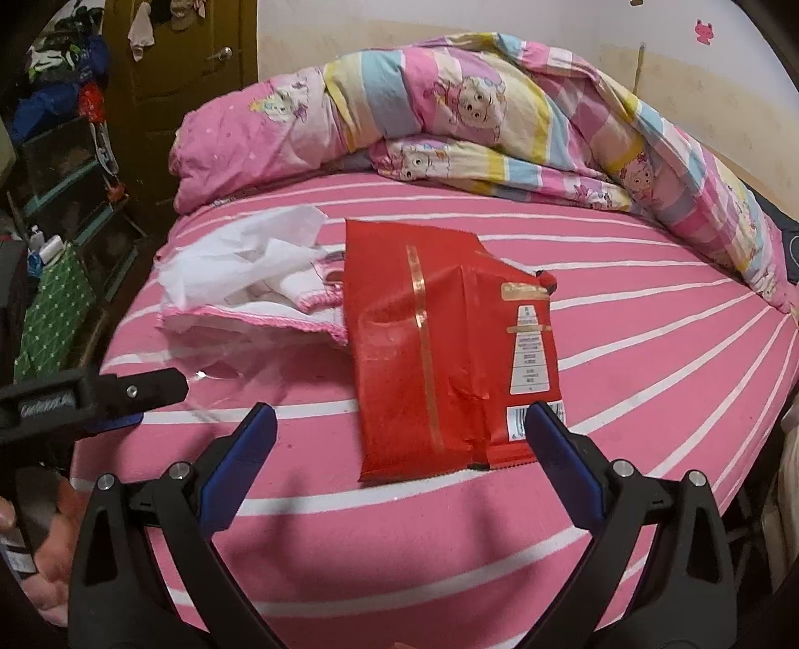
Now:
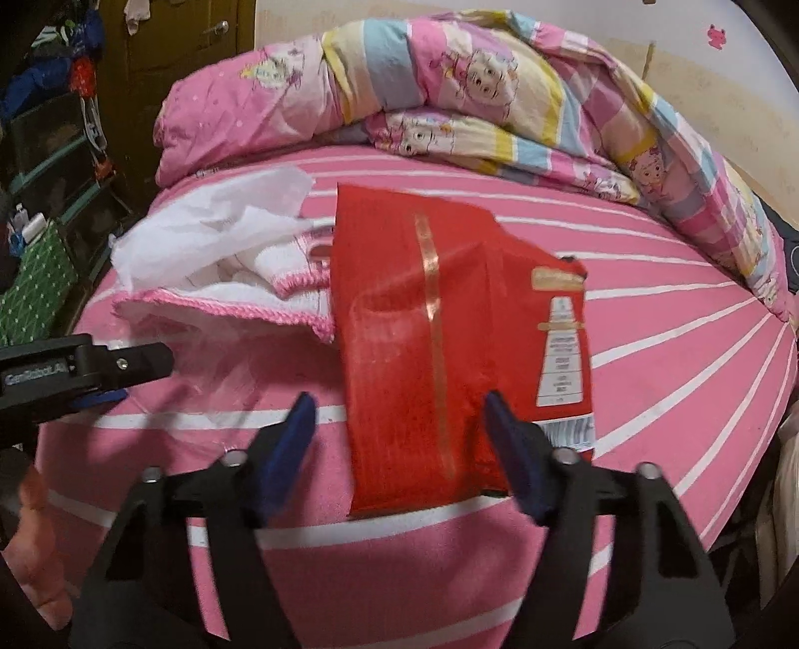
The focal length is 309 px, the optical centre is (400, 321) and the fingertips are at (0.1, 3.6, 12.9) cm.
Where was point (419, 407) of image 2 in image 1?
[413, 394]
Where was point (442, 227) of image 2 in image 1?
[429, 255]
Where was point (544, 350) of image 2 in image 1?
[513, 349]
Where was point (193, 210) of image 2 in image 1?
[226, 242]
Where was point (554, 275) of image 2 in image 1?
[520, 288]
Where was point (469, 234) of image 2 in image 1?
[451, 258]
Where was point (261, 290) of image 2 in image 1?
[288, 307]
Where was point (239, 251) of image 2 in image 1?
[269, 277]
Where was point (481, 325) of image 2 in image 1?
[459, 330]
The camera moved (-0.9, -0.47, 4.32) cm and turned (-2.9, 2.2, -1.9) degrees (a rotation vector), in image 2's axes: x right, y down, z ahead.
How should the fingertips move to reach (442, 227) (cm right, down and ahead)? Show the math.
Match in image 1: (429, 255)
Lens distortion: too large to triangulate
Depth by eye ≈ 14.9 cm
Right of the camera ≈ 2.1 cm
Down from the camera ≈ -4.7 cm
Offset = (right, down, depth) - fingertips = (2.1, -4.7, 14.9) - (0.1, 3.6, 12.9) = (2.0, -8.3, 2.0) cm
Is that point where the fingertips would close? no
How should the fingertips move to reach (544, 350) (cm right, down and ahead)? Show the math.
Match in image 1: (513, 349)
Lens distortion: too large to triangulate
Depth by eye ≈ 13.9 cm
Right of the camera ≈ 7.0 cm
Down from the camera ≈ 1.4 cm
Offset = (right, down, depth) - fingertips = (7.0, 1.4, 13.9) - (0.1, 3.6, 12.9) = (6.9, -2.2, 1.0) cm
Is that point where the fingertips would close? no
